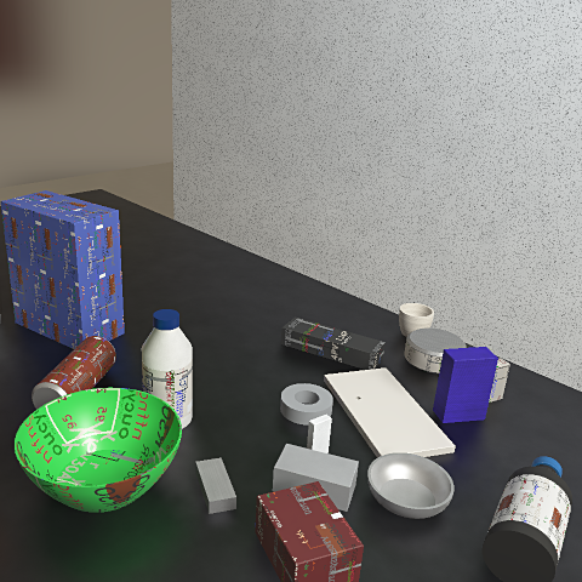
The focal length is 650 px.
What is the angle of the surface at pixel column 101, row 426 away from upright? 34 deg
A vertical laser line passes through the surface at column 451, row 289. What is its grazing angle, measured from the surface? 0 deg
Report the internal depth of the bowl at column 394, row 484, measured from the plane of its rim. 0.023 m
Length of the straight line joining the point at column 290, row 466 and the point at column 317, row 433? 0.054 m
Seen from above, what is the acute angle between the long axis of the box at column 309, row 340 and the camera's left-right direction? 27 deg
